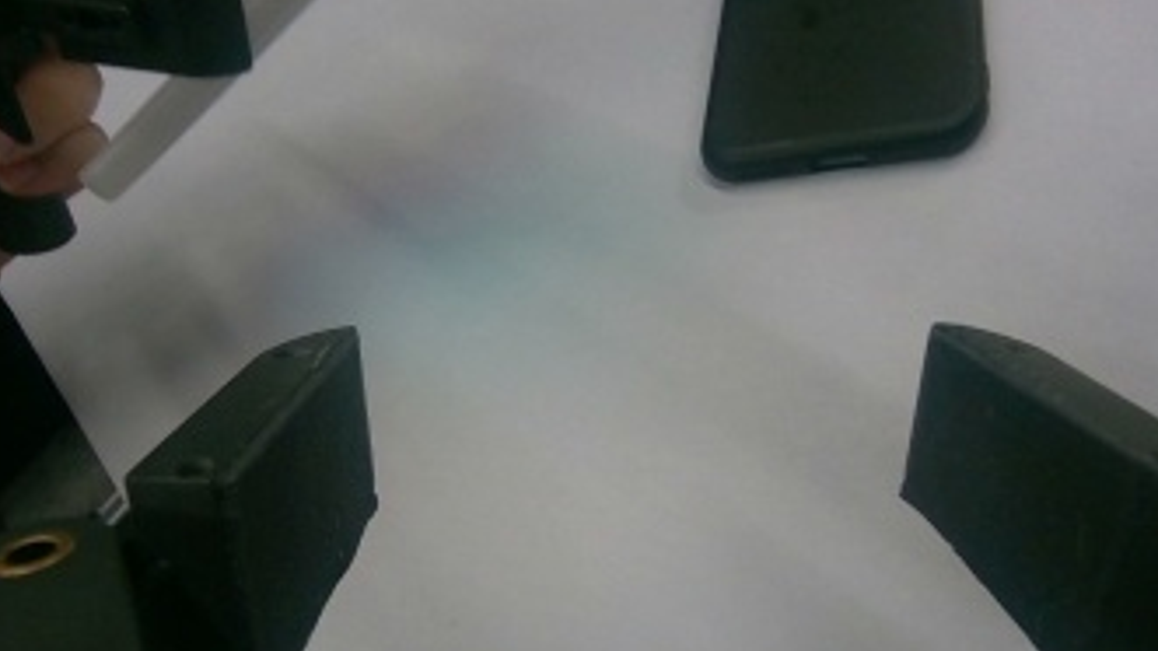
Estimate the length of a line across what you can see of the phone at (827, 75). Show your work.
Physical size ≈ 7.6 cm
Edges: (715, 75), (984, 75)
Size in the image = 984 - 715 = 269 px
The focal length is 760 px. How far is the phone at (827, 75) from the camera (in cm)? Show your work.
Distance = focal length × physical size / size in the image = 760 × 7.6 / 269 = 21.5 cm
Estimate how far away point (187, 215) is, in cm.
34.7
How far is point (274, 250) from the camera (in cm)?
30.6
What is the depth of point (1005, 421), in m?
0.083
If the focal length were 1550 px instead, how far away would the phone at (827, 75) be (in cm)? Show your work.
Distance = focal length × physical size / size in the image = 1550 × 7.6 / 269 = 43.8 cm
